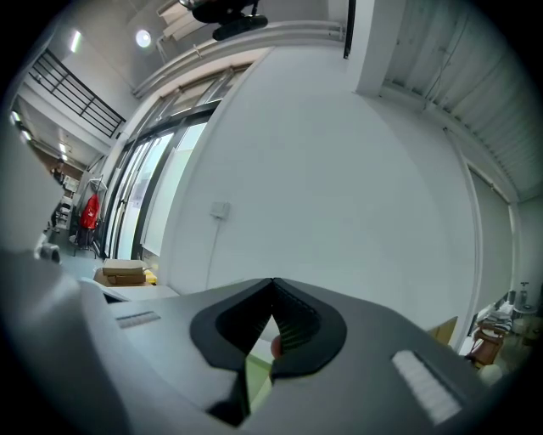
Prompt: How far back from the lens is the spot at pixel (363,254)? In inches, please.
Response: Looks like 18.7 in.

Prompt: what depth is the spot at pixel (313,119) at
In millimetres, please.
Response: The camera is 676 mm from the spot at pixel (313,119).

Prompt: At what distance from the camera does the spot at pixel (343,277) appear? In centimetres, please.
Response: That's 47.0 cm.

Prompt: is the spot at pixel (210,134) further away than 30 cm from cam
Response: Yes

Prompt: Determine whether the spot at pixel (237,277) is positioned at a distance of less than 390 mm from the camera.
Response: No

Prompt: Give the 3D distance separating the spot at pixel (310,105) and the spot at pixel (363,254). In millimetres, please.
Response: Just about 968 mm.

